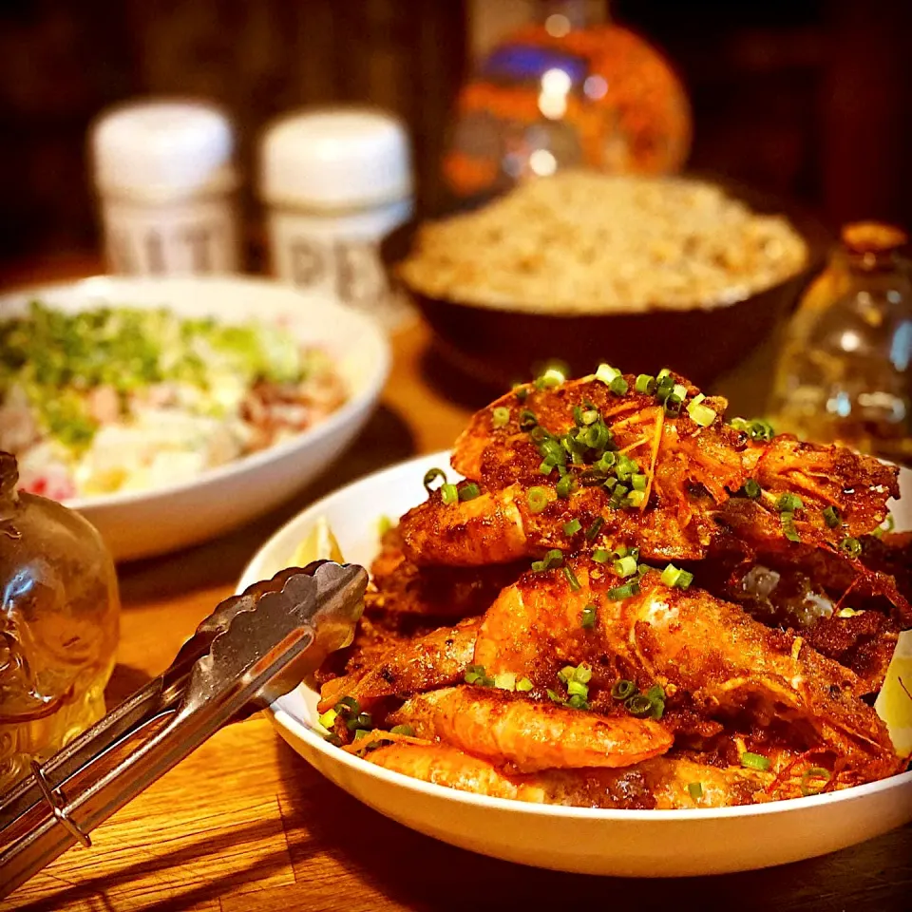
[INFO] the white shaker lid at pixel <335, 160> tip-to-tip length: 66 mm
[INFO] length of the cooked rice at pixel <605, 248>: 163 mm
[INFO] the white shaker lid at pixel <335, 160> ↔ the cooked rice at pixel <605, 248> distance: 132 mm
